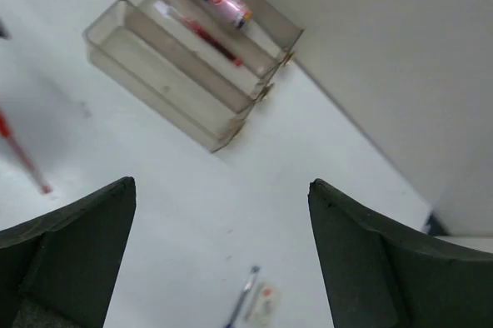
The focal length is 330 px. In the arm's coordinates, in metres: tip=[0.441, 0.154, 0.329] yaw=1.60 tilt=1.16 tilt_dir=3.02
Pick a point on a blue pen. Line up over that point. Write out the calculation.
Blue pen: pixel (251, 278)
Where the gripper would land: (151, 216)
Offset right in the image ≈ 0.147 m
Offset up in the image ≈ -0.083 m
Image right, in the arm's axes = (cos(yaw), sin(yaw)) = (cos(1.60), sin(1.60)) = (-0.029, 1.000)
Image up, in the arm's axes = (-sin(yaw), cos(yaw)) = (-1.000, -0.029)
Move = offset right × image right + offset up × image up = 0.147 × (-0.029, 1.000) + (-0.083) × (-1.000, -0.029) = (0.079, 0.149) m
Target = tip + move = (0.441, 0.154) + (0.079, 0.149) = (0.520, 0.303) m
Length of the move = √(0.079² + 0.149²) = 0.169 m
Lined up before the move (within 0.02 m)? 0.169 ≥ 0.02, so no
